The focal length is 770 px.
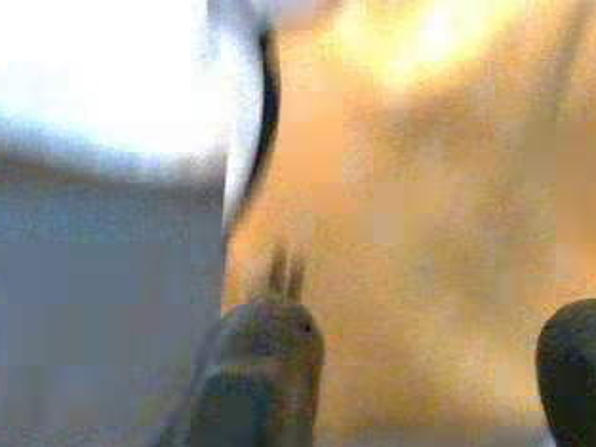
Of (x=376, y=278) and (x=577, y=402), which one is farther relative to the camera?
(x=376, y=278)

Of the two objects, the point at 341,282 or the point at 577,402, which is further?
the point at 341,282

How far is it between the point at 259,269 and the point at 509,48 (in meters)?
0.11

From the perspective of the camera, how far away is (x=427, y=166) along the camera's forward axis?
26.2cm

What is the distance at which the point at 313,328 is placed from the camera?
0.326 ft

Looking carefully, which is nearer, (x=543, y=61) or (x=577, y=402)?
(x=577, y=402)

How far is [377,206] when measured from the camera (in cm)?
26.3

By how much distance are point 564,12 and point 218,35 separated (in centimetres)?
12.0

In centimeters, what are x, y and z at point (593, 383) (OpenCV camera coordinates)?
(3.2, 1.7, 8.0)

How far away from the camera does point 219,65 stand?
272 millimetres

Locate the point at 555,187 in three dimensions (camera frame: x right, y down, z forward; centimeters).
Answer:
(9.5, -1.3, 28.0)

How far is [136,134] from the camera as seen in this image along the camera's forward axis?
0.26m

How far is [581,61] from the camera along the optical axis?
27.0 centimetres

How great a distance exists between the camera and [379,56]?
25.4 cm

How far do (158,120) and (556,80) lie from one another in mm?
137

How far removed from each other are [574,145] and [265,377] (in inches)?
9.13

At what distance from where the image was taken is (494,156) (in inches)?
10.54

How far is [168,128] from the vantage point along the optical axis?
26.5 cm

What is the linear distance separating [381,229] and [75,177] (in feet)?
0.34

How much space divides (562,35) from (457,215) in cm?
7.3

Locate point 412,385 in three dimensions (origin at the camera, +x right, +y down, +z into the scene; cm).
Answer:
(4.4, 6.3, 29.4)
